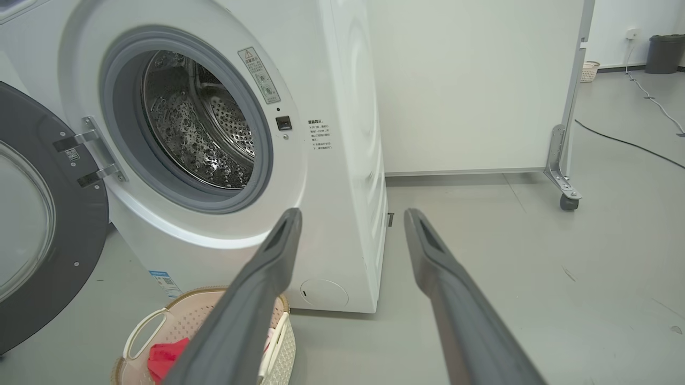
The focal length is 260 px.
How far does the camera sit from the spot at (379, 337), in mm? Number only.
579
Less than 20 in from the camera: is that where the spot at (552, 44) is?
No.
